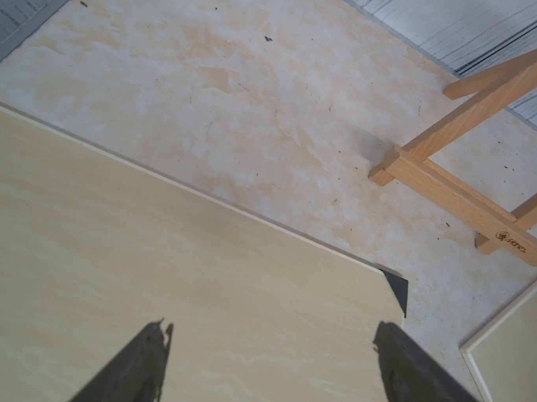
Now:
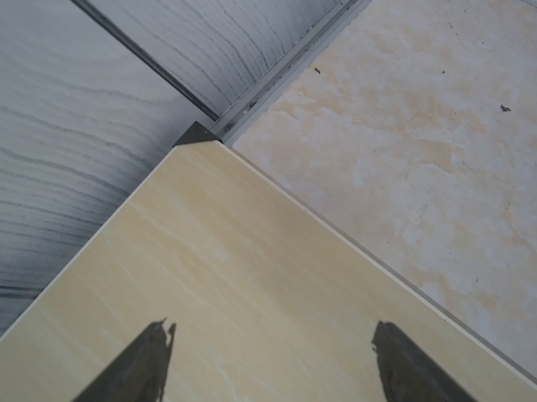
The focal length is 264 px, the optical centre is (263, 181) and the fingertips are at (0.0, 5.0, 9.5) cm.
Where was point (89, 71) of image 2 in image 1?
out of view
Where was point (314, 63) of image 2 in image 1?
out of view
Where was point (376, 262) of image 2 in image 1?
[169, 178]
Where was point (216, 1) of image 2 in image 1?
out of view
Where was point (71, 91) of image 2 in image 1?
out of view
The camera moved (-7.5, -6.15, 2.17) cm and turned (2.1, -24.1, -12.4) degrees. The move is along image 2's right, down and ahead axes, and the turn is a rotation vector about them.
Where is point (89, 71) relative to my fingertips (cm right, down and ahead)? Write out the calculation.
Match in image 1: out of view, so can't triangulate
Depth ≈ 17.2 cm
Right of the camera ≈ -11.4 cm
Down from the camera ≈ -6.8 cm
Offset = (right, down, depth) - fingertips = (-11.4, -6.8, 17.2) - (0.0, 5.0, 9.5) = (-11.4, -11.8, 7.7) cm
Between the fingers? no
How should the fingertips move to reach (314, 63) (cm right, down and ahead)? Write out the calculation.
Match in image 1: out of view, so can't triangulate
Depth ≈ 28.3 cm
Right of the camera ≈ 5.4 cm
Down from the camera ≈ -12.0 cm
Offset = (right, down, depth) - fingertips = (5.4, -12.0, 28.3) - (0.0, 5.0, 9.5) = (5.4, -17.0, 18.8) cm
Between the fingers? no
